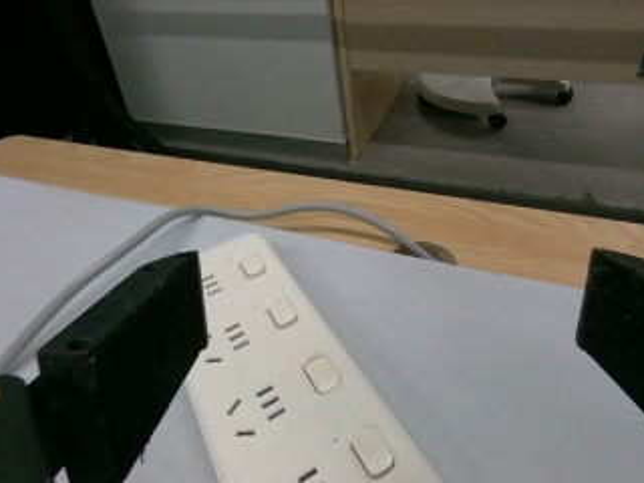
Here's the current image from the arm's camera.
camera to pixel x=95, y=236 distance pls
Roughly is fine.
approximately 350 millimetres
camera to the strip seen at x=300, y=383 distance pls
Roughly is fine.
approximately 194 millimetres
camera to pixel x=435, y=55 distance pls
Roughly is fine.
approximately 1247 millimetres
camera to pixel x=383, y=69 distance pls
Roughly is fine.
approximately 1328 millimetres
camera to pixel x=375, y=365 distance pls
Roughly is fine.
approximately 229 millimetres
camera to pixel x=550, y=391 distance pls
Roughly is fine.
approximately 203 millimetres
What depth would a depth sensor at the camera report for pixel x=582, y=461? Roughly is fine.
approximately 178 millimetres
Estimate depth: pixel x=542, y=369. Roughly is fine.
approximately 212 millimetres
